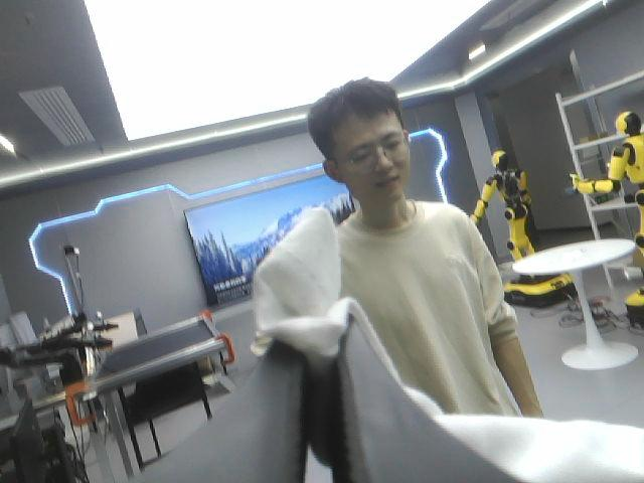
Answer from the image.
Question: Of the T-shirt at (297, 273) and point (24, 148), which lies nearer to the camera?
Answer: the T-shirt at (297, 273)

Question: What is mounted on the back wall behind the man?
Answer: A large screen showing snowy mountains and trees is on the wall behind him.

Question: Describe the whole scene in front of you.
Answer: A man in glasses and a cream top stands in a grey room under a large bright ceiling light, with white cloth close to the camera. Behind him are a wall screen and glowing blue light strips. Yellow and black humanoid robots stand near a round white table on the right, and a work table with equipment is on the left.

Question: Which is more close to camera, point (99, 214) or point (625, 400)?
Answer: point (625, 400)

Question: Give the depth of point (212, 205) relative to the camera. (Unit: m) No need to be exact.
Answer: around 5.8 m

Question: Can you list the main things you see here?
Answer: I see a man in glasses, a white cloth, a wall screen, yellow and black robots, a round white table, a shelving rack and a work table.

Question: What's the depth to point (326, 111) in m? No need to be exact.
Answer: around 1.0 m

